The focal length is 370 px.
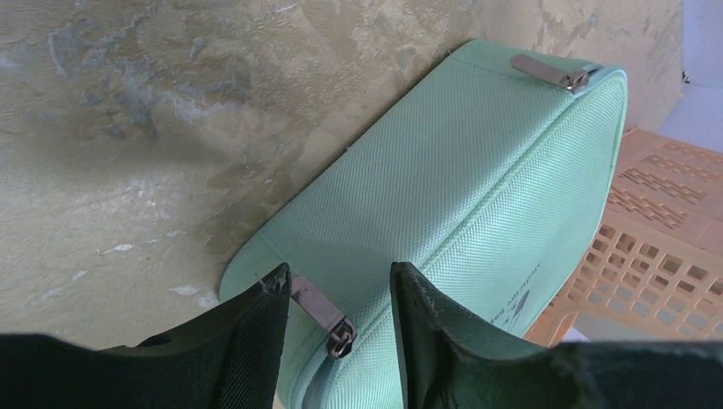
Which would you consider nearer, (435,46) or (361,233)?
(361,233)

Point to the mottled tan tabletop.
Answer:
[129, 127]

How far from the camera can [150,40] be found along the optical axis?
13.3 cm

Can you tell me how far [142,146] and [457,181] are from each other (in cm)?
13.6

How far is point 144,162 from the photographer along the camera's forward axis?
0.15 meters

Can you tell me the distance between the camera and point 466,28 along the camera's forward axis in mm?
238

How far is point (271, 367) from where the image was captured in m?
0.11

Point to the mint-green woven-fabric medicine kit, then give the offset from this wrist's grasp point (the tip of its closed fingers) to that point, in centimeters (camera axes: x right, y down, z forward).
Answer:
[451,170], offset (4.9, -4.3, 2.9)

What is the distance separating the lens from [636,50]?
1.497 ft

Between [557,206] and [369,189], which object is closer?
[369,189]

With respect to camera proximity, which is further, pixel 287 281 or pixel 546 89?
pixel 546 89

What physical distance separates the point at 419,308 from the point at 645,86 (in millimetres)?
644

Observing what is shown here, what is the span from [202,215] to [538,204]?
175mm

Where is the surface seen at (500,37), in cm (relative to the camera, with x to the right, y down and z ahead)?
(9.8, -12.5, 26.6)

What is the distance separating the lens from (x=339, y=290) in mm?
160

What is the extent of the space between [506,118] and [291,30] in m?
0.11

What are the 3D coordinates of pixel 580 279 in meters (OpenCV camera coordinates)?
(0.258, 0.086, 0.440)

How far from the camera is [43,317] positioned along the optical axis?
0.501 ft

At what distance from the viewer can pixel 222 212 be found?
7.28 inches
